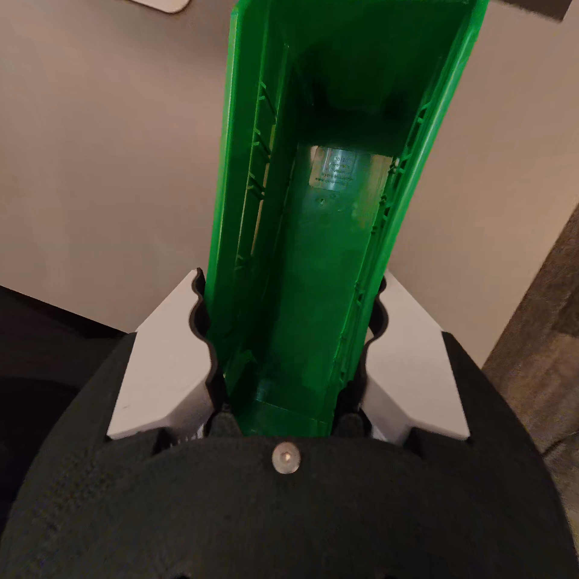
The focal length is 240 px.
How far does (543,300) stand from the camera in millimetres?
970

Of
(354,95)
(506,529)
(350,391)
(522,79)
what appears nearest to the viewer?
(506,529)

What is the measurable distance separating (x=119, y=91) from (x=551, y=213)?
23.47 inches

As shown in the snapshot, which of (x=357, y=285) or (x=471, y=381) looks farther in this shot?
(x=357, y=285)

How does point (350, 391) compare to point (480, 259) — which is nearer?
point (350, 391)

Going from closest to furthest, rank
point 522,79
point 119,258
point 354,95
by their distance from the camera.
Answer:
point 354,95, point 522,79, point 119,258

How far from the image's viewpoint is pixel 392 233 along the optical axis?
10.3 cm

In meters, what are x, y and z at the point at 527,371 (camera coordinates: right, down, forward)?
(1.010, 0.350, 1.031)

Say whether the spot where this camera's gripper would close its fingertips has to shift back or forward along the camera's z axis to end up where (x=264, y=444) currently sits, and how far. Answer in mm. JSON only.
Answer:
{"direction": "back", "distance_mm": 101}

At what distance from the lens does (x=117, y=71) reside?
331 millimetres

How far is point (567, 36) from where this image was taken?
275mm

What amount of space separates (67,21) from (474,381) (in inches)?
22.78

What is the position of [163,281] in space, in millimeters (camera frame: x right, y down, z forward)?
(-199, -13, 384)

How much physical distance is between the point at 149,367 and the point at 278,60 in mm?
161

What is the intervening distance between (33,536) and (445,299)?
0.403 metres

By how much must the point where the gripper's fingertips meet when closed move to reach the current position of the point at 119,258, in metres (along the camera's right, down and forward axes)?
(-0.270, -0.034, 0.232)

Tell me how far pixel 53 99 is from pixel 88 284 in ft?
0.878

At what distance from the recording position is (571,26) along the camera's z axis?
0.896 ft

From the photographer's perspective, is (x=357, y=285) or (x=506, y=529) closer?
(x=506, y=529)

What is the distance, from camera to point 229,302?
0.143 meters

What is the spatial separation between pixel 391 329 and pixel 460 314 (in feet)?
1.087

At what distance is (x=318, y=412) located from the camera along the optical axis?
20.5 cm

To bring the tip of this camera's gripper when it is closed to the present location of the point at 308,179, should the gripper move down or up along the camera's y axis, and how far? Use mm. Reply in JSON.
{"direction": "up", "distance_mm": 67}

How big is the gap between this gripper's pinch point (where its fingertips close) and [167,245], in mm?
294

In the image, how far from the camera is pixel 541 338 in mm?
998

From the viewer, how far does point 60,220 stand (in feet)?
1.251

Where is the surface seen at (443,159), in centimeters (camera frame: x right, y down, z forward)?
(19.7, -16.7, 31.2)
